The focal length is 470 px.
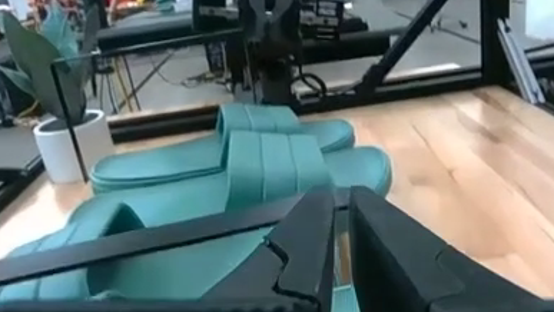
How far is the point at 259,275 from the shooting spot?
0.066 m

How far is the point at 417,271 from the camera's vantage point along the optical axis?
6.6cm

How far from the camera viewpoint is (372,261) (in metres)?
0.080

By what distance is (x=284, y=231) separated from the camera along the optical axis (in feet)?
0.265

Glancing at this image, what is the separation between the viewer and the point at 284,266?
0.068 meters

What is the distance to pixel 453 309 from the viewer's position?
54mm
